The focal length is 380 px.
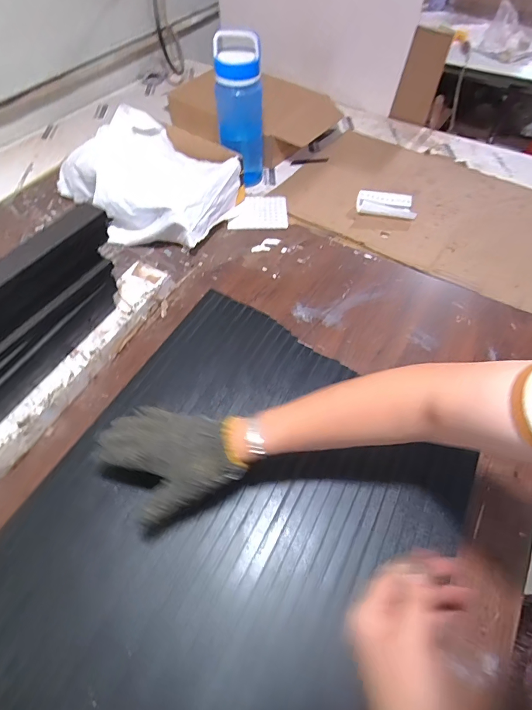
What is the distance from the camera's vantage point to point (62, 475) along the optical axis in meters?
0.480

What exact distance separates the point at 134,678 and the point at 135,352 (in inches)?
17.35

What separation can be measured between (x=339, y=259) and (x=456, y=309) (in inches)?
9.40

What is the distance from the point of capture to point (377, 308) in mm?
695

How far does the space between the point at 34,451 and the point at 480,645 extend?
60.2 cm

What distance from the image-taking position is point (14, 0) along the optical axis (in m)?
1.187

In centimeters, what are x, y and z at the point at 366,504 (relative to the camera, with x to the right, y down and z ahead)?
(12.2, 18.1, 46.6)

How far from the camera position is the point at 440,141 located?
1027 millimetres

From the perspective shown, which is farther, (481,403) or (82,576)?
(82,576)

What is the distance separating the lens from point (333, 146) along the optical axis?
106.5 cm

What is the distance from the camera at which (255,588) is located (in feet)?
1.391

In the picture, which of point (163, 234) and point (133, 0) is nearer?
point (163, 234)

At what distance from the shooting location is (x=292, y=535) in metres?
0.450

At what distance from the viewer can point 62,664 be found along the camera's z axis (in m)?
0.378

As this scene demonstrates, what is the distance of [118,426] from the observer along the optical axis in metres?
0.477

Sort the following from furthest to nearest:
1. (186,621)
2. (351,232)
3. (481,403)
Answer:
(351,232) > (186,621) > (481,403)

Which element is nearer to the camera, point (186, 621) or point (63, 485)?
point (186, 621)

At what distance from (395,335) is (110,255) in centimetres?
58.4

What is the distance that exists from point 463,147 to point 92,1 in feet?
4.055

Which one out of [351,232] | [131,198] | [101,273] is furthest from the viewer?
[351,232]

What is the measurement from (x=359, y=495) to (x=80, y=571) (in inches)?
12.90

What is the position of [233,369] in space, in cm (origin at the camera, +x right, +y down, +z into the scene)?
(-4.9, 2.2, 58.3)

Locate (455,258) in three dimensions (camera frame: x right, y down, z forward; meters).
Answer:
(0.377, -0.192, 0.766)
